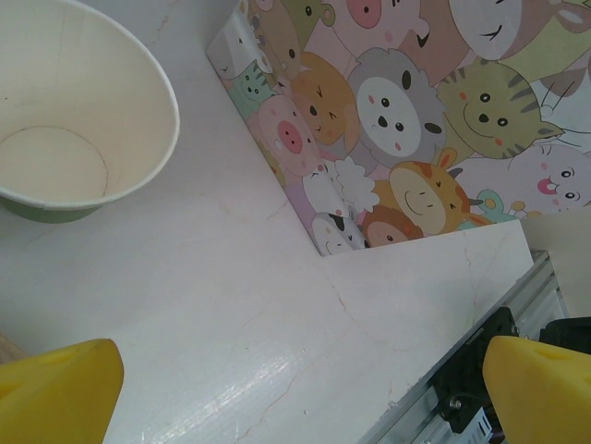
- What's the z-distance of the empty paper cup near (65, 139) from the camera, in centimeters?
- ~23.1 centimeters
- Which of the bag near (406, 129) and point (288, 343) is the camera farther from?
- Point (288, 343)
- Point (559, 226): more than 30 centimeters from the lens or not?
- Yep
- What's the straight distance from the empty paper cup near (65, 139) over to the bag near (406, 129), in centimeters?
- ~21.5 centimeters
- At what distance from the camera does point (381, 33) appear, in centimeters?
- ~19.6 centimeters
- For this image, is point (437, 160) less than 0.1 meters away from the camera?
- Nope
